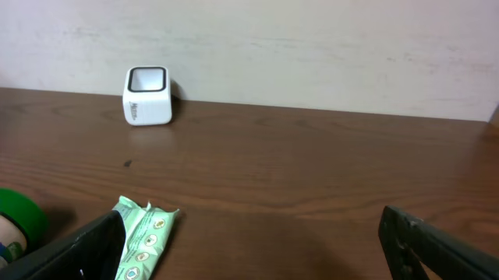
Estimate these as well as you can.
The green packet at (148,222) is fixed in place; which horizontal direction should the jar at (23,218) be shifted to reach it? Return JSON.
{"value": "right"}
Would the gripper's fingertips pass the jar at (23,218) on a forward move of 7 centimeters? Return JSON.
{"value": false}
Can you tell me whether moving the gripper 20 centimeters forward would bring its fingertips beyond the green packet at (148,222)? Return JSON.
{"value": true}
